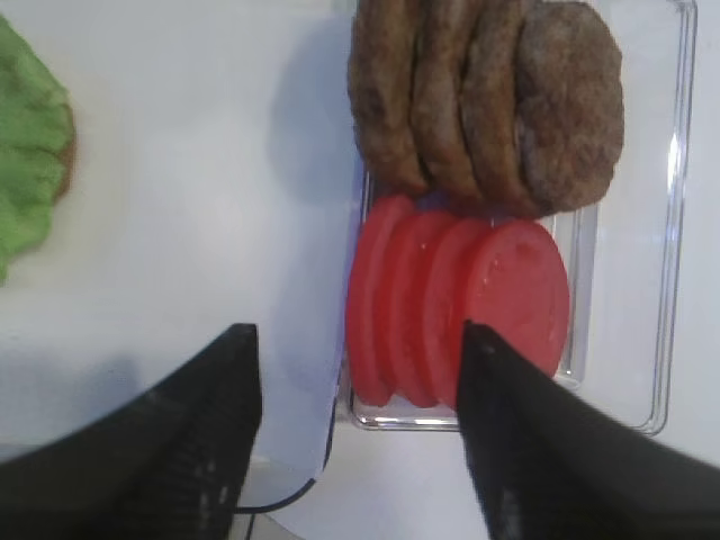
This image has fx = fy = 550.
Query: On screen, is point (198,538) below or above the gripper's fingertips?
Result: below
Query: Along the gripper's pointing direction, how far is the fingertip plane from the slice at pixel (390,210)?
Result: 0.096 m
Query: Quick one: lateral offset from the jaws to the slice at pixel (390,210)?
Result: right: 0.011 m
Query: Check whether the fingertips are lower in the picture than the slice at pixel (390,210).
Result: yes
